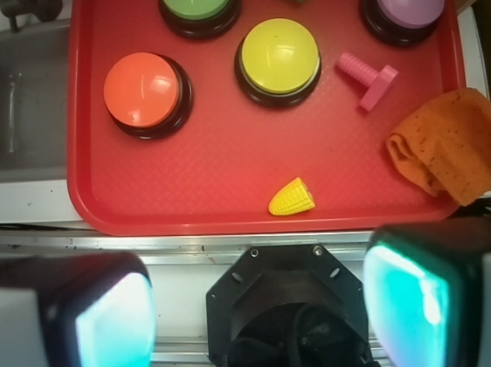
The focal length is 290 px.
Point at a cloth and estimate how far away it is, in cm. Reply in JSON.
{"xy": [456, 144], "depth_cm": 26.2}
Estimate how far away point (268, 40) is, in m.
0.27
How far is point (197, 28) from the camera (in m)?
0.28
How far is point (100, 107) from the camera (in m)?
0.30
